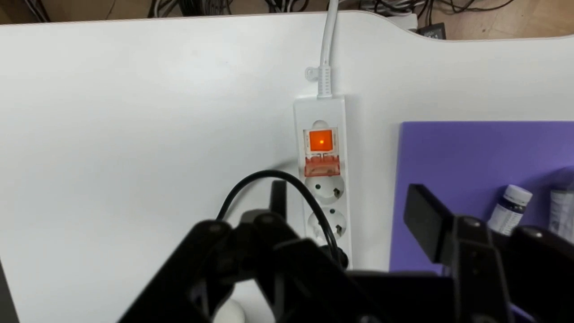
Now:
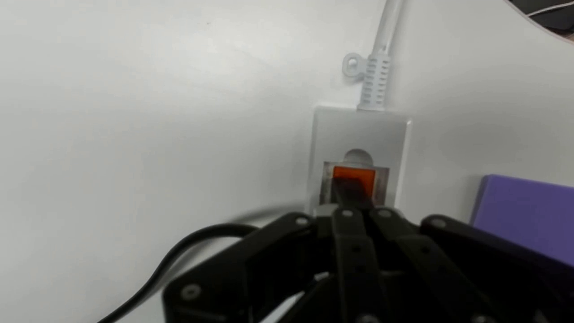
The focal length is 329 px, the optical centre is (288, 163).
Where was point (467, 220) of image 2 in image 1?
[393, 150]
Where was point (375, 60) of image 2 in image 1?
[321, 69]
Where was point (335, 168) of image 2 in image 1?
[310, 132]
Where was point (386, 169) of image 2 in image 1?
[336, 128]
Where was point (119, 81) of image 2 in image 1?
[175, 102]
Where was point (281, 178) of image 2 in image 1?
[281, 144]
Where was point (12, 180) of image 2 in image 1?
[117, 174]
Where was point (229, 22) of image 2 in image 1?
[235, 58]
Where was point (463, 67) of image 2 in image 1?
[373, 62]
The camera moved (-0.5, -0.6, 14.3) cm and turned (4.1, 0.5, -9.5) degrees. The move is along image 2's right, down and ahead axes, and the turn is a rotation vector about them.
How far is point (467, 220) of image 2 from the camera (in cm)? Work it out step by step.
In image 1: (393, 150)
Lens distortion: small
With the camera's turn undone = (393, 150) rotated by (-4.1, -0.5, 9.5) degrees = (389, 191)
Shift in x = 389 - 467 = -78 px
Pixels from centre = 389 - 288 = 101 px
Depth = (focal length · move right - pixels from centre · move ahead) / shift = (329 · (-0.5) - 101 · 14.3) / (-78) = (-164.5 - 1444.3) / (-78) = -1608.8 / (-78) = 20.6 cm
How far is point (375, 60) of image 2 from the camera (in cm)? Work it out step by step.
In image 1: (321, 69)
Lens distortion: small
With the camera's turn undone = (321, 69) rotated by (-4.1, -0.5, 9.5) degrees = (330, 100)
Shift in x = 330 - 375 = -45 px
Pixels from centre = 330 - 288 = 42 px
Depth = (focal length · move right - pixels from centre · move ahead) / shift = (329 · (-0.5) - 42 · 14.3) / (-45) = (-164.5 - 600.6) / (-45) = -765.1 / (-45) = 17.0 cm
